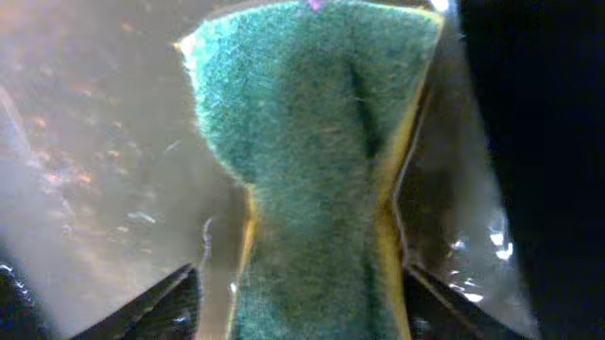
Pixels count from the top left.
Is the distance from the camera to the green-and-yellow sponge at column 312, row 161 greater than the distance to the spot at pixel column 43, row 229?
no

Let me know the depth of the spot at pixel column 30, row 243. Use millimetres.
approximately 113 mm

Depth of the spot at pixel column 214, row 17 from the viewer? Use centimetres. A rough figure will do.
approximately 8 cm

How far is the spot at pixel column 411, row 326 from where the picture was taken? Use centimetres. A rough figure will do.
approximately 9 cm

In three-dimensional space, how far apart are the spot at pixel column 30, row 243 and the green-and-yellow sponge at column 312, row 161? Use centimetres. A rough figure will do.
approximately 11 cm

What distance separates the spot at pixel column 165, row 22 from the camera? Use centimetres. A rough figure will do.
approximately 9 cm

